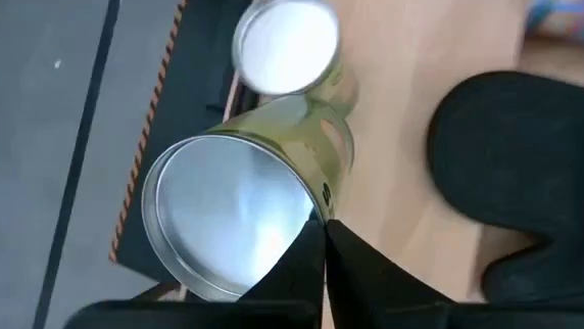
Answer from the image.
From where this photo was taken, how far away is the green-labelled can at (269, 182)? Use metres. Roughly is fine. 0.13 metres.
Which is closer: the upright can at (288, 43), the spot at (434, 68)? The upright can at (288, 43).
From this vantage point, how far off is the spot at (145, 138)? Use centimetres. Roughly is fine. 127 centimetres.
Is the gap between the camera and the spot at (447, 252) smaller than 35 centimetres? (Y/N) Y.
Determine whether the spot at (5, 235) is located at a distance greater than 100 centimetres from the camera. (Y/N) Y.
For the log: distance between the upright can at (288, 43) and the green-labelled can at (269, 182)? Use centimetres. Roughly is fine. 11 centimetres.
